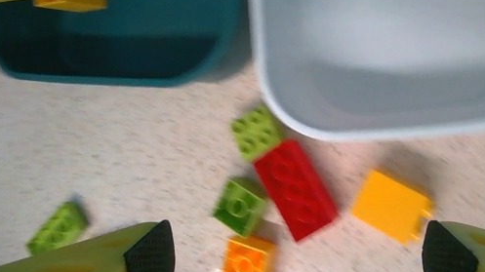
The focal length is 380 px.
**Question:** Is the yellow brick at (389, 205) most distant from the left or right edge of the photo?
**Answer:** Left.

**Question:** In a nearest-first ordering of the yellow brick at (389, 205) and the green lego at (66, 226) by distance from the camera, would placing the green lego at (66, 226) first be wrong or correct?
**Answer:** Wrong.

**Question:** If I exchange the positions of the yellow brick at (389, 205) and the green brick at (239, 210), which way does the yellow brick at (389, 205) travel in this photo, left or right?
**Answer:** Left.

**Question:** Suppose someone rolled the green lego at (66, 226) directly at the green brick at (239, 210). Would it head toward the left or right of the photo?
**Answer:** Right.

